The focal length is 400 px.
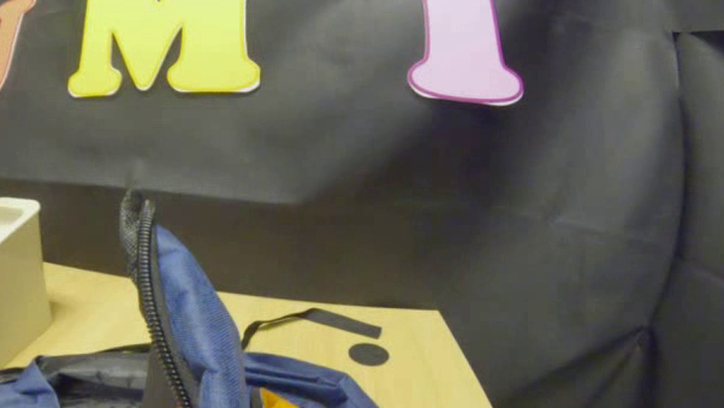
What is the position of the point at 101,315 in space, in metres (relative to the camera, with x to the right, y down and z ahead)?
(-0.358, 0.176, 0.444)

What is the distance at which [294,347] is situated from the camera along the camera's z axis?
0.483m

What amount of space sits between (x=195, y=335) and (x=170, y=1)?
2.055 ft

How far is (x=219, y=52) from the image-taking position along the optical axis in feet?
1.715

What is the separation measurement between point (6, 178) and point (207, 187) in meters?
0.438

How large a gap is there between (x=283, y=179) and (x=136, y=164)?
237 mm

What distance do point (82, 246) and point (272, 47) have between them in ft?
1.648

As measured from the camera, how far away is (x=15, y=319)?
30.0 centimetres

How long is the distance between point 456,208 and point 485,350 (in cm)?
27.8

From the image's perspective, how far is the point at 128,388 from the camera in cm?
28.3

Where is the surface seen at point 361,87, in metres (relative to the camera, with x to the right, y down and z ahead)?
(0.008, -0.179, 0.521)

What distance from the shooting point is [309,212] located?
55.9 centimetres

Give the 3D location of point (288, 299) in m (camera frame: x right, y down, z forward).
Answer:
(-0.115, 0.172, 0.609)

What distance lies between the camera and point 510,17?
0.495m

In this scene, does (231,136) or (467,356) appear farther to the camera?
(467,356)

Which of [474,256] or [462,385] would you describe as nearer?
[462,385]

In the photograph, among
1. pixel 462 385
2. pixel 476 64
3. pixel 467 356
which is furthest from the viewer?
pixel 467 356

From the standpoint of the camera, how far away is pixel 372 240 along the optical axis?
0.583m

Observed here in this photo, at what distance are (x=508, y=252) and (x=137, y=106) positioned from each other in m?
0.627

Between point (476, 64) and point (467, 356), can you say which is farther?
point (467, 356)

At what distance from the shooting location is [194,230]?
22.06 inches

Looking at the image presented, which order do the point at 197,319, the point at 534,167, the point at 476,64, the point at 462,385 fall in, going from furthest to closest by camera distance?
the point at 534,167 > the point at 476,64 > the point at 462,385 > the point at 197,319

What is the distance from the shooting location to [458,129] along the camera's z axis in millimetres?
532
